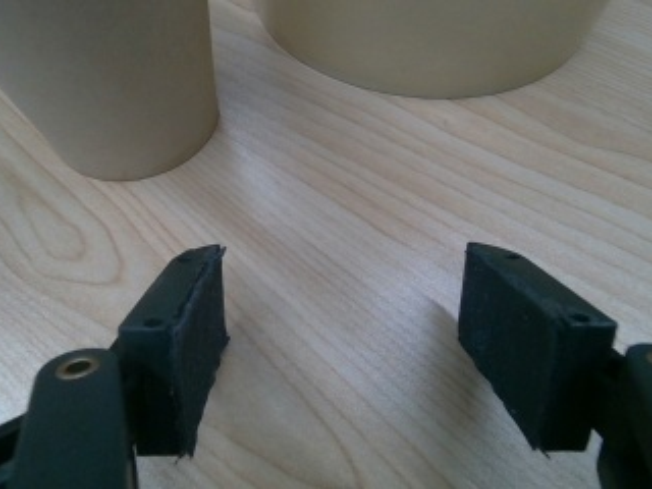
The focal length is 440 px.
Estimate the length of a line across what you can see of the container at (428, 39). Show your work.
Real size ≈ 10.3 cm
Edges: (284, 49), (577, 49)
Size in pixels = 577 − 284 = 293 px
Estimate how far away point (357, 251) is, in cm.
11.9
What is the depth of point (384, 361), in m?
0.104
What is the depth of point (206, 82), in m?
0.127
